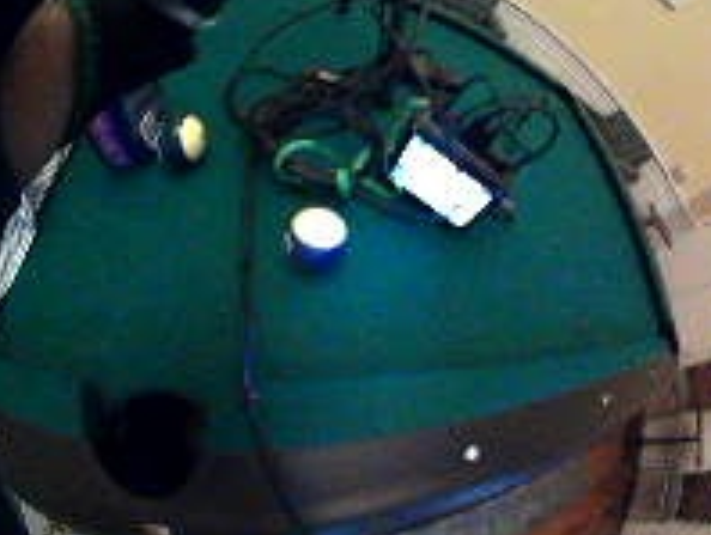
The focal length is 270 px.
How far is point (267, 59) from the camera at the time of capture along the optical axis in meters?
0.415

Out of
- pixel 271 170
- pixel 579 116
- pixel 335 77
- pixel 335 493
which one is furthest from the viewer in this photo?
pixel 579 116

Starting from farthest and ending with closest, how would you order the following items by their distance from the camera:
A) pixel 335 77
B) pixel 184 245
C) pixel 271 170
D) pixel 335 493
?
pixel 335 77 > pixel 271 170 > pixel 184 245 > pixel 335 493

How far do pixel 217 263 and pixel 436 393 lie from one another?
0.248m

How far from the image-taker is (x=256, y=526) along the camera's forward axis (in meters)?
0.156

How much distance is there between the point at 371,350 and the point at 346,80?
408mm

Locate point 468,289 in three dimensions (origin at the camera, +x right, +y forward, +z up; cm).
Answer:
(14.4, 33.1, -2.6)

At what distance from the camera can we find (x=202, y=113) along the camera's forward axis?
330 mm

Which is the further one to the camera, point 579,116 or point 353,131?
point 579,116

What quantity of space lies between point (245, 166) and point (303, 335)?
21.4cm

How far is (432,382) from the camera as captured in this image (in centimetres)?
23.3

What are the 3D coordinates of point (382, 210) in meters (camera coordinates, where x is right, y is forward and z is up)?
(0.033, 0.341, 0.073)

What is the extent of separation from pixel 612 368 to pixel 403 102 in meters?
0.594

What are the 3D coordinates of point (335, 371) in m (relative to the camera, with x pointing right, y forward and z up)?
(-0.020, 0.251, -0.100)

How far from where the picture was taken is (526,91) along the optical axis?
2.346ft

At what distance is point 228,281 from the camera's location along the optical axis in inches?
10.05

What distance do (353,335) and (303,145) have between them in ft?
0.676

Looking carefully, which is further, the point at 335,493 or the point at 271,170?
the point at 271,170

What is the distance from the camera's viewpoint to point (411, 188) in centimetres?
33.7

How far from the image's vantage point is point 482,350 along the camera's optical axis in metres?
0.303

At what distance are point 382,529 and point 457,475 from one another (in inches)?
3.60

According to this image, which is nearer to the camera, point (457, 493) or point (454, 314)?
point (457, 493)

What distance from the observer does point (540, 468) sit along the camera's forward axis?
229 millimetres
